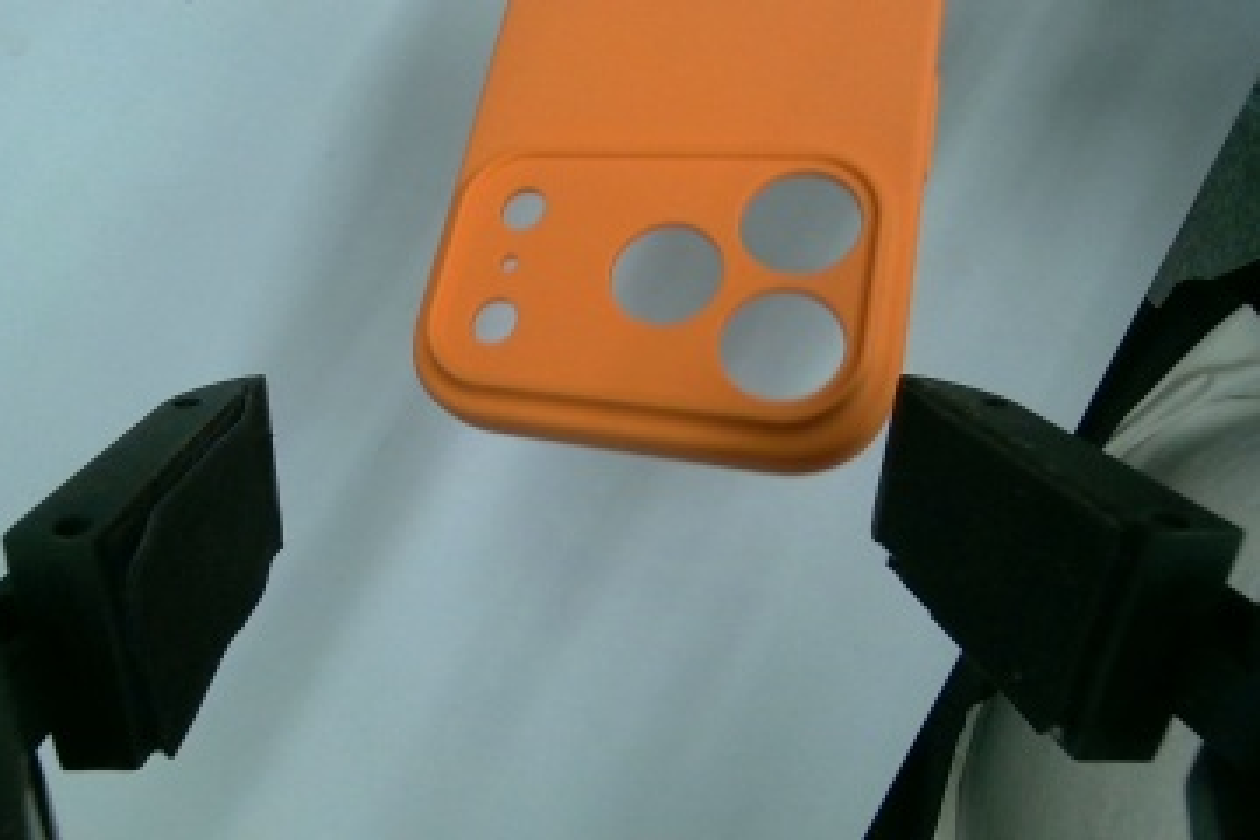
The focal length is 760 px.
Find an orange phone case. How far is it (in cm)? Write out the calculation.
Location: (673, 110)
Opposite edges: (459, 182), (913, 243)
Apparent size = √((913 − 459)² + (243 − 182)²) = 458 px
True size ≈ 7.2 cm
Depth = focal length × true size ÷ apparent size = 760 × 7.2 ÷ 458 = 11.9 cm
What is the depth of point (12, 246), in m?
0.222
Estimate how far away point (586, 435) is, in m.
0.114
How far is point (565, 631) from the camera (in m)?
0.239
